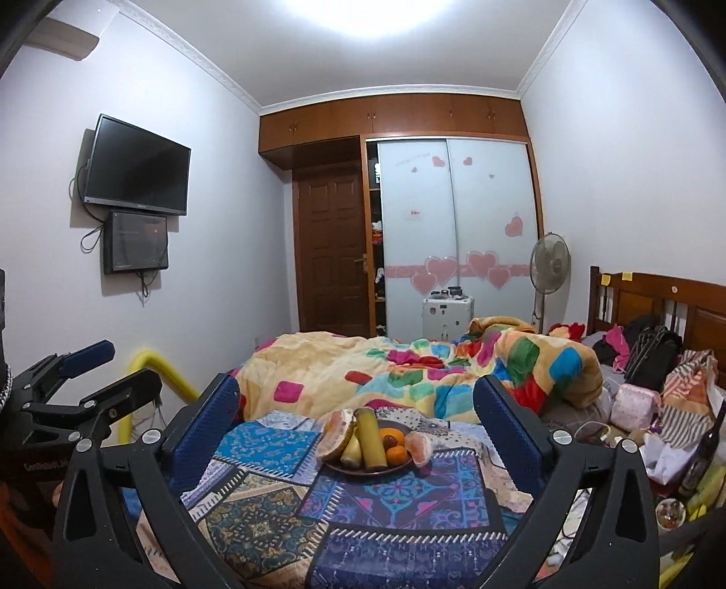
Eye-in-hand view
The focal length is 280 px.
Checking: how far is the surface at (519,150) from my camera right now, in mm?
~1922 millimetres

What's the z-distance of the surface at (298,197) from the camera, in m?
~3.01 metres

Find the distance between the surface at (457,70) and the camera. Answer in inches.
~65 inches

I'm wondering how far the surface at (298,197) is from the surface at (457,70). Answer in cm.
~216 centimetres

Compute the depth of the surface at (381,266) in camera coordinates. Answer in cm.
~241 centimetres

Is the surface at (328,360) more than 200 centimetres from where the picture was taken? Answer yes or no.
No

